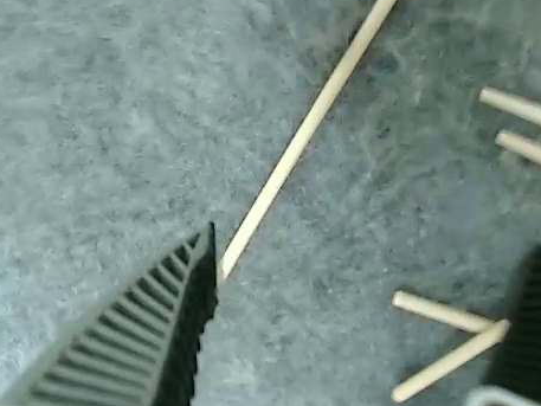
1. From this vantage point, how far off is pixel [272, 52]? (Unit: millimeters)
188 millimeters
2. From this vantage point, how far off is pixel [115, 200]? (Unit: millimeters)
205 millimeters
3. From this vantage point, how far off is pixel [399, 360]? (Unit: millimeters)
214 millimeters
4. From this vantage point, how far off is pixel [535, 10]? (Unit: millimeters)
176 millimeters
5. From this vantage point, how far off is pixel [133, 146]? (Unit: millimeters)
200 millimeters
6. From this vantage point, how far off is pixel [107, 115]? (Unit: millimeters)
198 millimeters
